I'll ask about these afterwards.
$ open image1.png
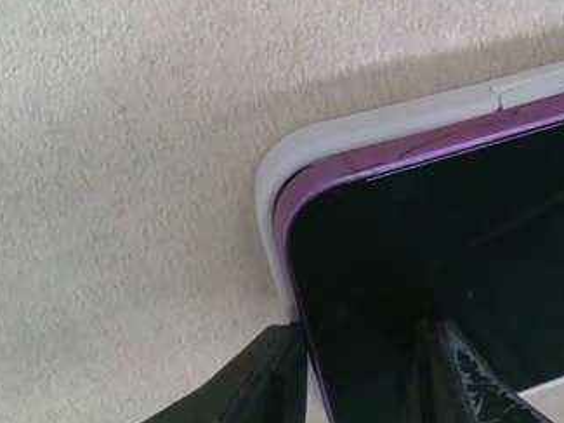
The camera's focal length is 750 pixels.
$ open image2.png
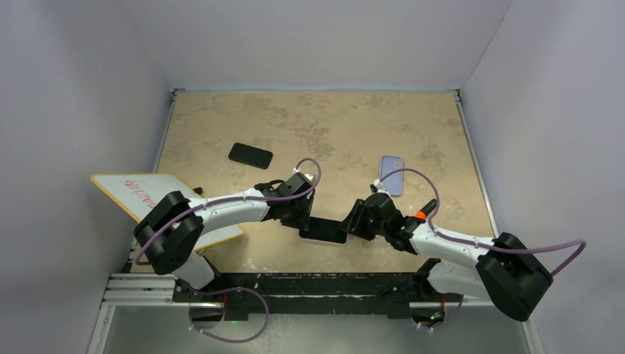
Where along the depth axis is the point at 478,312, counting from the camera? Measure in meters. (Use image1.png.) Approximately 0.150 metres.
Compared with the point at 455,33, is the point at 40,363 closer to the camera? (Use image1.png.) No.
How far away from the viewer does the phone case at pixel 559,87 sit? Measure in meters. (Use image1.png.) Approximately 0.135 metres.
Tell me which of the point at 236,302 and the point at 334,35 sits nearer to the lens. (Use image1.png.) The point at 334,35.
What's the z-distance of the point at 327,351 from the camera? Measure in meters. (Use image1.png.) Approximately 0.146 metres.
